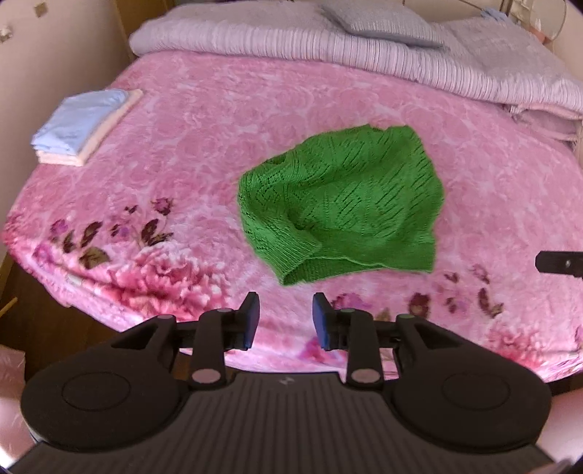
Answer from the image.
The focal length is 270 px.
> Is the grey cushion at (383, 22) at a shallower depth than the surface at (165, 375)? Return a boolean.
false
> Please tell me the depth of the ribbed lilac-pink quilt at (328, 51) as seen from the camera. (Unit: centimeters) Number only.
72
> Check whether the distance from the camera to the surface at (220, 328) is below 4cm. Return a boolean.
false
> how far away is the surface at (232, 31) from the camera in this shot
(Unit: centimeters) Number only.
74
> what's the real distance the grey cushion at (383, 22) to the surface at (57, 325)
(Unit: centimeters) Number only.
197
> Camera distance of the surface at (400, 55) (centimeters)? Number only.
67
